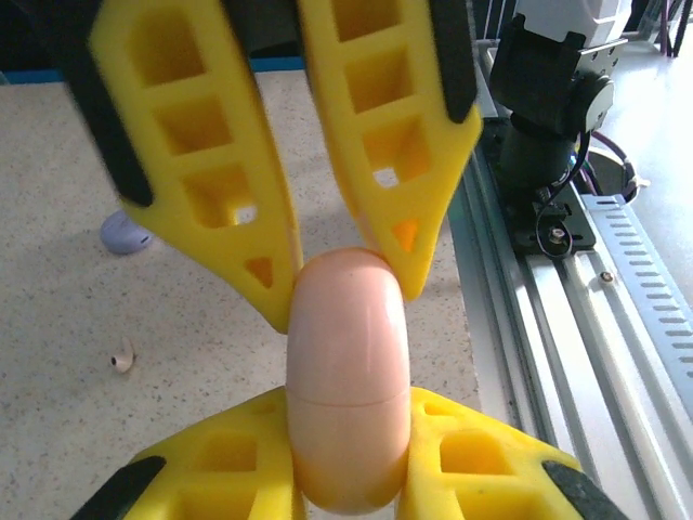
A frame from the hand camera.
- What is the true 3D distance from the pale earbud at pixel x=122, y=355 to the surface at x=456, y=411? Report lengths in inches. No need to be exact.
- Around 12 in.
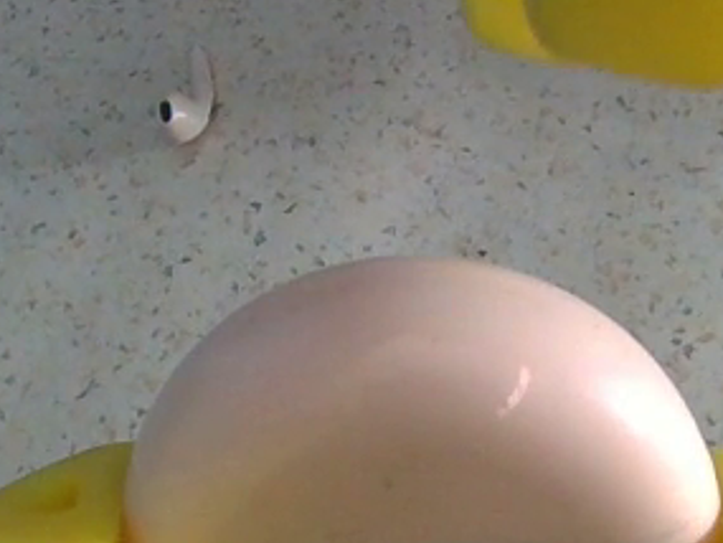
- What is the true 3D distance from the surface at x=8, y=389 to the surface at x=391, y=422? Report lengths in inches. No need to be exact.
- Around 9 in.
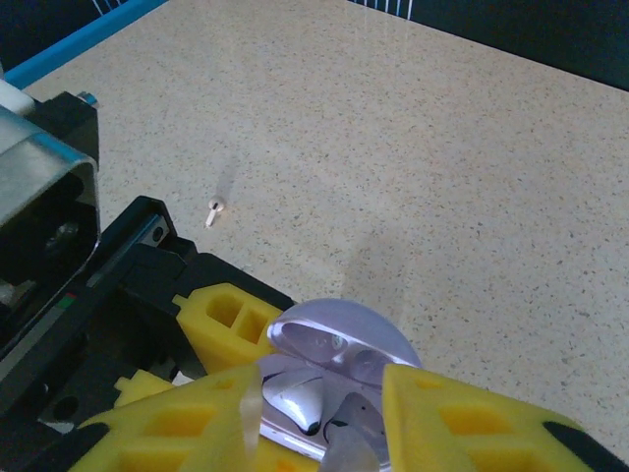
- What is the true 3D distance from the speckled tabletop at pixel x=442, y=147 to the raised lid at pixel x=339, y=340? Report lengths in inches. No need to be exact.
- Around 14 in.
